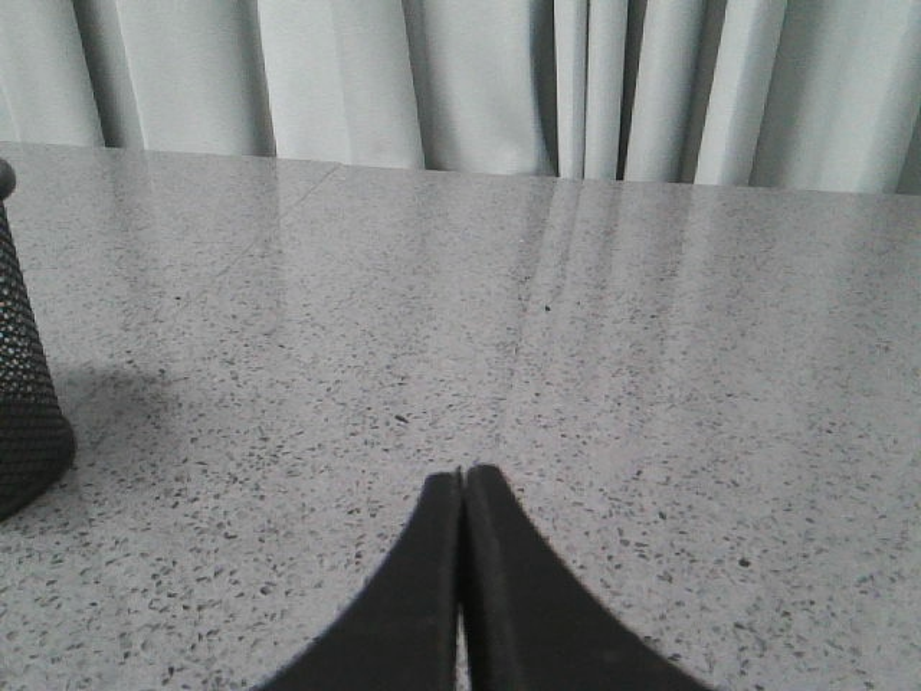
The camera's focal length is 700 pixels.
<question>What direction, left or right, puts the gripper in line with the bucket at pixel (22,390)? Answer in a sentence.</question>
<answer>With respect to the fingers, the bucket at pixel (22,390) is located on the left.</answer>
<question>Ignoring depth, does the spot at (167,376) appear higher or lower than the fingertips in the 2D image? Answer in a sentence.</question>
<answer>In the 2D image, the spot at (167,376) appears higher than the fingertips.</answer>
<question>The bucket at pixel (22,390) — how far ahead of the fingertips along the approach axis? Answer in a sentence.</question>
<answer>The fingertips would draw even with the bucket at pixel (22,390) after a forward move of 4.0 inches.</answer>
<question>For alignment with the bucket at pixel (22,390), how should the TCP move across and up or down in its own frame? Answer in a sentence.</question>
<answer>To line the gripper up with the bucket at pixel (22,390) in its own frame, it should move 5.4 inches left and 0.9 inches down.</answer>
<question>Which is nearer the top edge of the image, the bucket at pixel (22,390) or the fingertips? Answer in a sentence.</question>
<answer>The bucket at pixel (22,390) is closer to the top edge than the fingertips.</answer>
